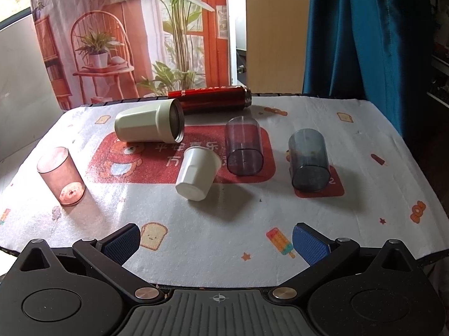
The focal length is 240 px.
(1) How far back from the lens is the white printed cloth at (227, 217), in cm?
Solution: 33.9 cm.
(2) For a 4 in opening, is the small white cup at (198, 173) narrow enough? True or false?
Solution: True.
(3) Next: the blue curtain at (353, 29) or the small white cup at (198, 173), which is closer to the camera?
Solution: The small white cup.
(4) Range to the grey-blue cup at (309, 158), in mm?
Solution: 336 mm.
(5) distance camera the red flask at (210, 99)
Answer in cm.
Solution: 52.1 cm.
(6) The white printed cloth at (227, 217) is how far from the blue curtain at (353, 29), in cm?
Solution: 56.4 cm.
